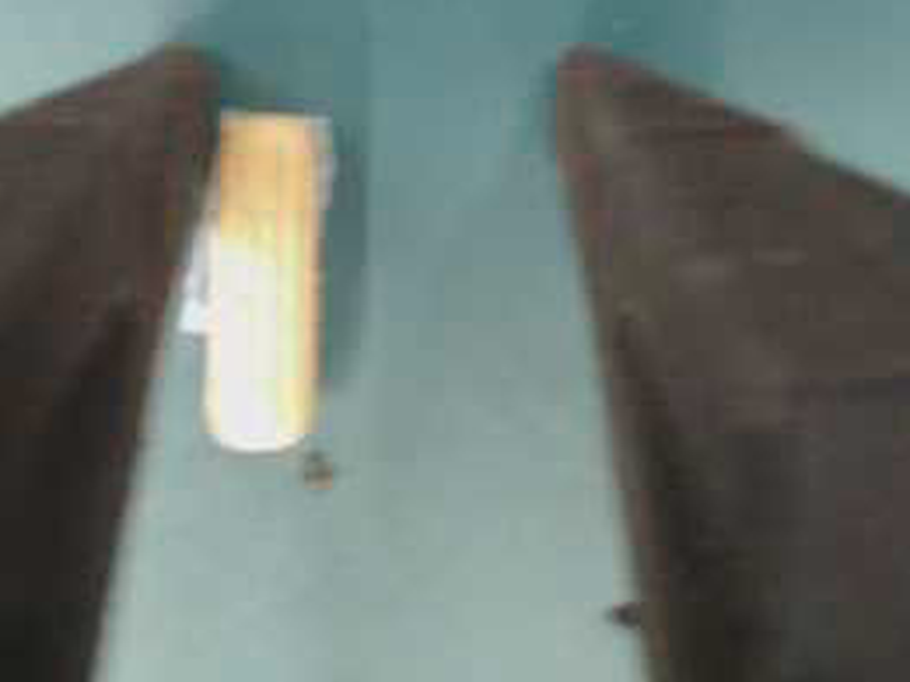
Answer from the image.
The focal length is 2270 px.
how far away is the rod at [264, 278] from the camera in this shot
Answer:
0.153 m
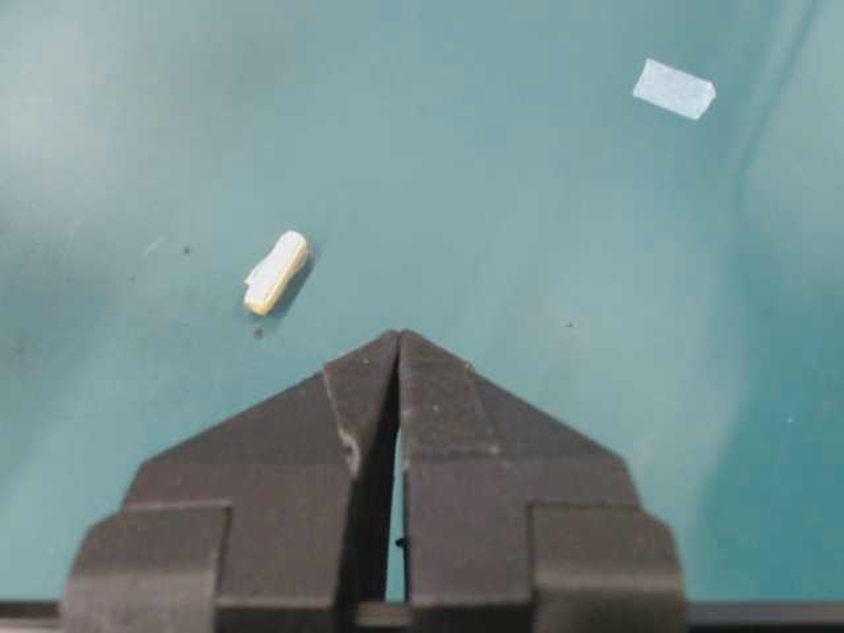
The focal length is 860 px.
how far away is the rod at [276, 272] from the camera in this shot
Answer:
0.223 m
